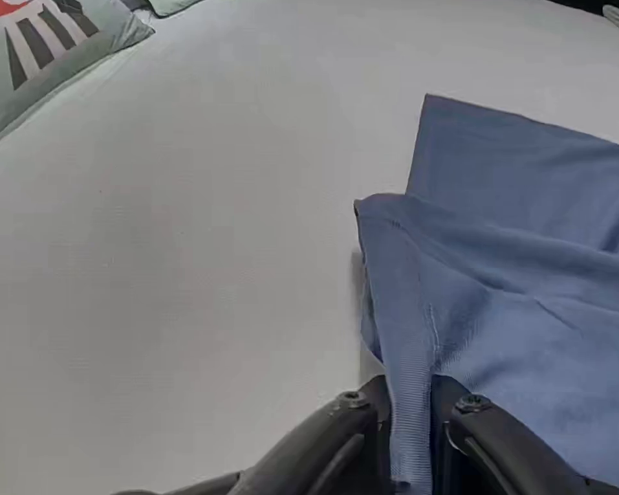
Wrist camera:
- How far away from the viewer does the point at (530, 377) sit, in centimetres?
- Approx. 14.3 centimetres.
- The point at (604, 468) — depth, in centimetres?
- Approx. 10.7 centimetres.
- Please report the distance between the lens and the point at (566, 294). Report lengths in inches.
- Approx. 6.6 inches.
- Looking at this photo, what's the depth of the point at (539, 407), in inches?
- Approx. 5.2 inches.
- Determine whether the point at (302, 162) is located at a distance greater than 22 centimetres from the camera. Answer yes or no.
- Yes.
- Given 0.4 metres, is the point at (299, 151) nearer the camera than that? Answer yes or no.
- Yes.
